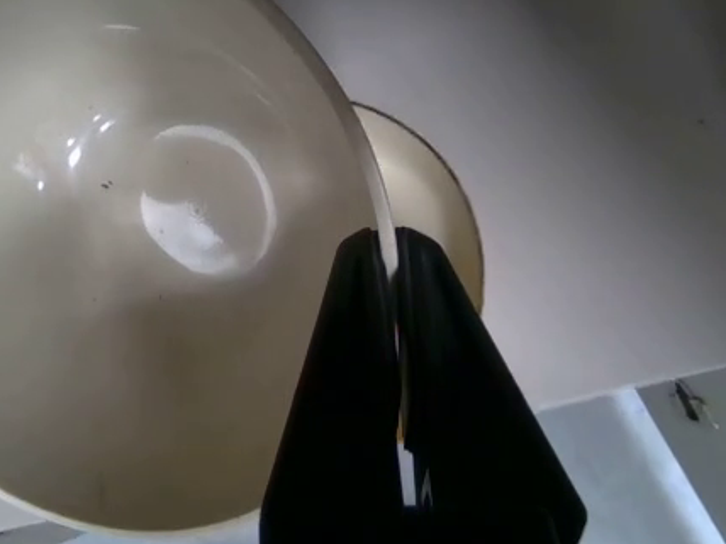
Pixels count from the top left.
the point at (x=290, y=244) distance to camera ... 19 centimetres
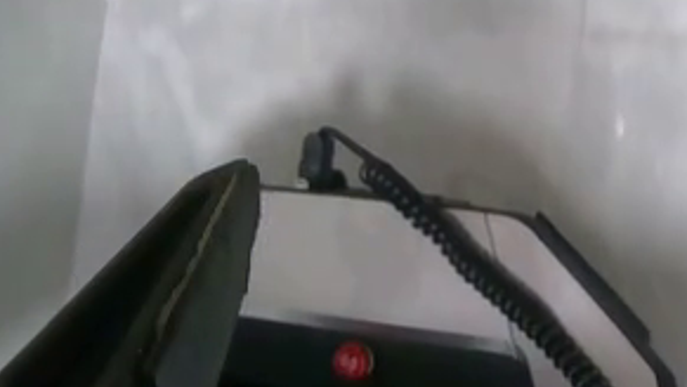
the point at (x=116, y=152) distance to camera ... 96 centimetres
